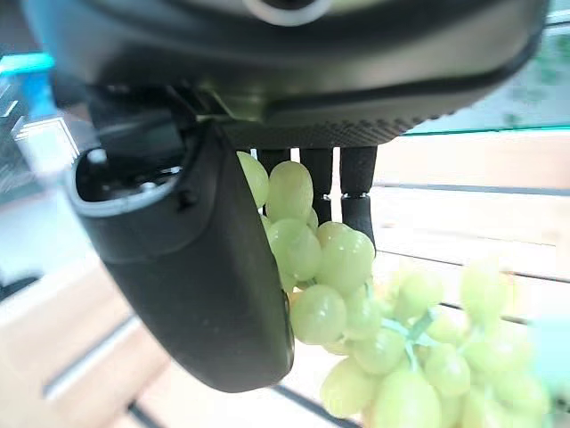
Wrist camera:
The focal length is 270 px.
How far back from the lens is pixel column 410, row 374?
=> 12cm
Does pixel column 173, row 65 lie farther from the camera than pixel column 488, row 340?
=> no
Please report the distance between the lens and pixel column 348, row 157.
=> 13cm
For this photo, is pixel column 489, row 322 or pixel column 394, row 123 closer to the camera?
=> pixel column 394, row 123
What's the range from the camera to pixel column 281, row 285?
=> 9cm
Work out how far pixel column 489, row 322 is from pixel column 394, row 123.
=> 12cm
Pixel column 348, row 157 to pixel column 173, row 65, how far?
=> 10cm
